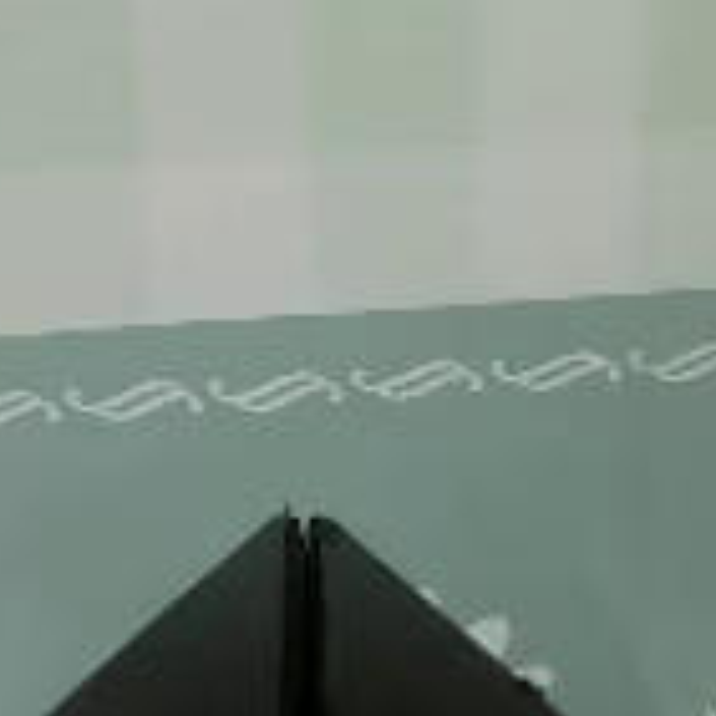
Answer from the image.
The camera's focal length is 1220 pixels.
Along the camera's viewing axis, the spot at (149, 596) is 313 mm out.
The depth at the spot at (2, 63) is 280 mm.
In camera coordinates, the spot at (418, 271) has a depth of 301 mm.
In camera coordinates, the spot at (286, 368) has a depth of 304 mm.
Measured from the camera, the spot at (7, 149) is 285 mm away.
The spot at (93, 236) is at a depth of 292 mm.
